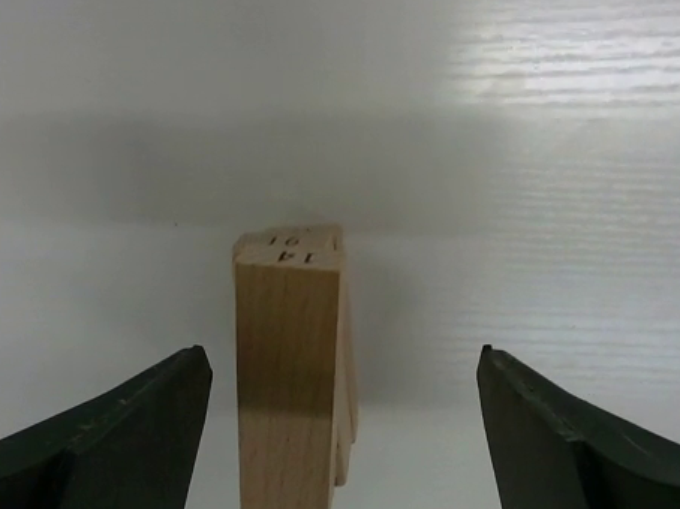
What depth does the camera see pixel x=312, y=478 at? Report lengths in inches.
5.9in
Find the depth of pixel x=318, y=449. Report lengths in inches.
5.8in
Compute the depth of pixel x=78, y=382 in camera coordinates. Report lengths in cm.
21.9cm
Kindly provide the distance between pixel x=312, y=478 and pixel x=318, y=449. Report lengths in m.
0.009m
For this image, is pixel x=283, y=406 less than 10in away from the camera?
yes
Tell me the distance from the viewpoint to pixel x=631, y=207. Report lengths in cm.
17.6cm
